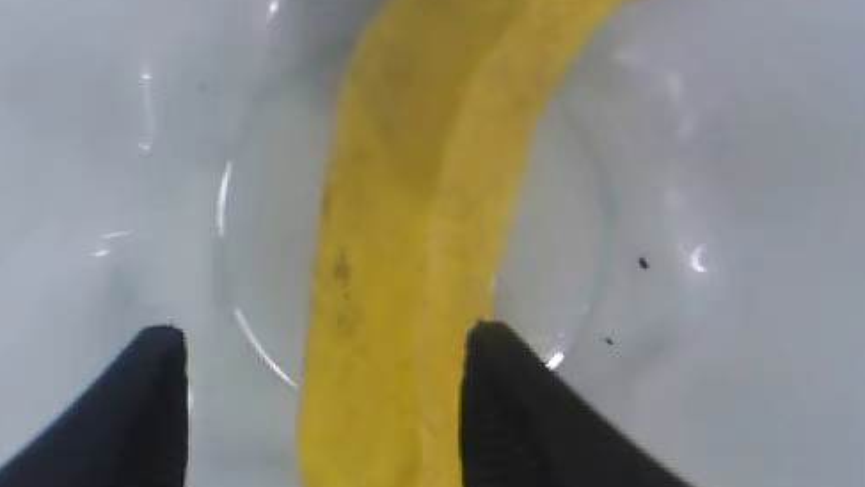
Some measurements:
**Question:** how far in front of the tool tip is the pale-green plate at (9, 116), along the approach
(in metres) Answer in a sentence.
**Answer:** Depth-wise, along the approach, the pale-green plate at (9, 116) lies in front of the fingers by 0.056 metres.

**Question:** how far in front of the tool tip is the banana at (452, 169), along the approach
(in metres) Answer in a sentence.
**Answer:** Depth-wise, along the approach, the banana at (452, 169) lies in front of the fingers by 0.045 metres.

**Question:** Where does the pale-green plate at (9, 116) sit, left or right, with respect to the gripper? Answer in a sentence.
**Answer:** Measured against the claw, the pale-green plate at (9, 116) lies left.

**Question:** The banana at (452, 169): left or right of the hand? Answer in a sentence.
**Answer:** To grasp the banana at (452, 169), the jaws have to slide right.

